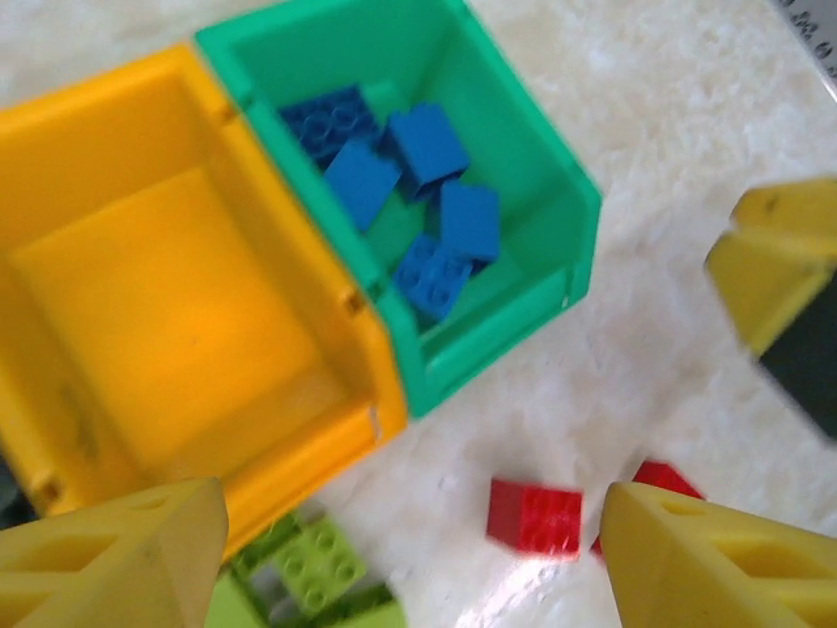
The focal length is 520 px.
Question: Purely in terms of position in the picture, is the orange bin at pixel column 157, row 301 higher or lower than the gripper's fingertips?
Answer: Higher.

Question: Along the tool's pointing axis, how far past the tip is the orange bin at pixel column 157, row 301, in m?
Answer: 0.155 m.

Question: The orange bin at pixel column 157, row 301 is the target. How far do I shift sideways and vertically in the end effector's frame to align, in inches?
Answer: 4.9 in to the left / 1.1 in down.

